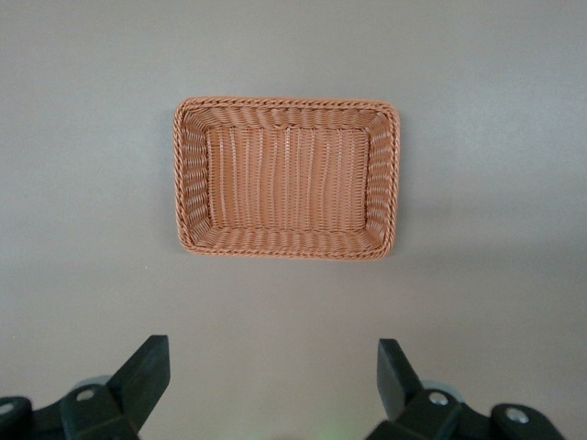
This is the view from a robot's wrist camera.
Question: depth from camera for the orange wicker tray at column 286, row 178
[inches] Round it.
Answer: 24 in.

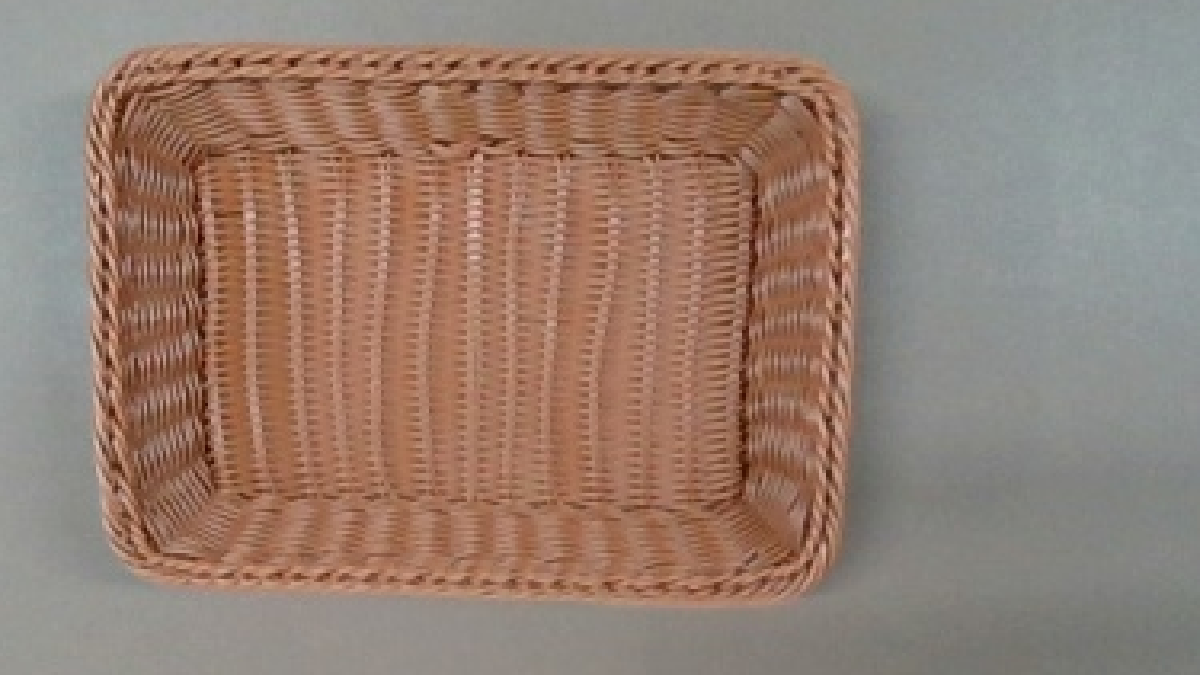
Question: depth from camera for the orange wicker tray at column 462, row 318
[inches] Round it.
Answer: 24 in.

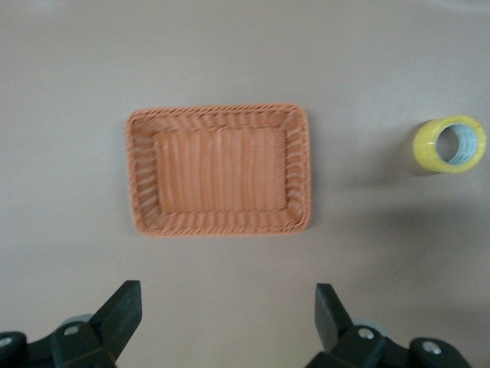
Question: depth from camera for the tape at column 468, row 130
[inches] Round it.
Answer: 22 in.

